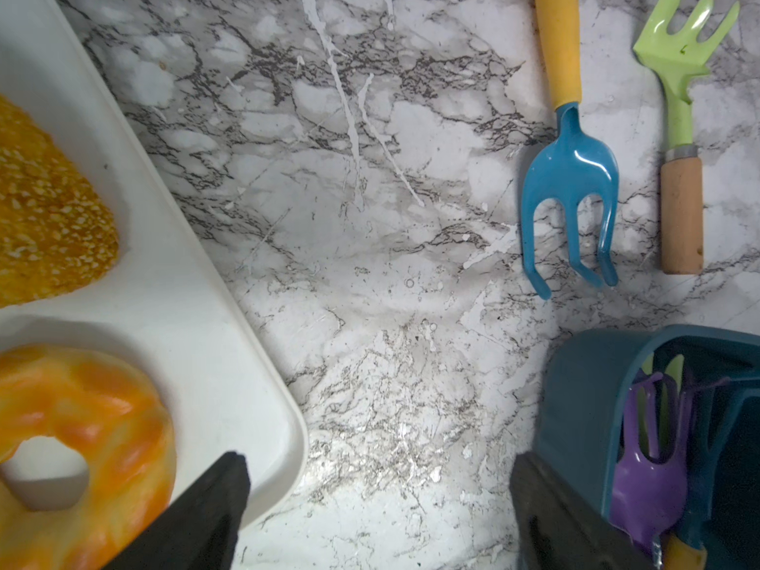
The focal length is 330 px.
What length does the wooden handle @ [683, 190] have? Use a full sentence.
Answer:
The estimate for the length of the wooden handle @ [683, 190] is 7.7cm.
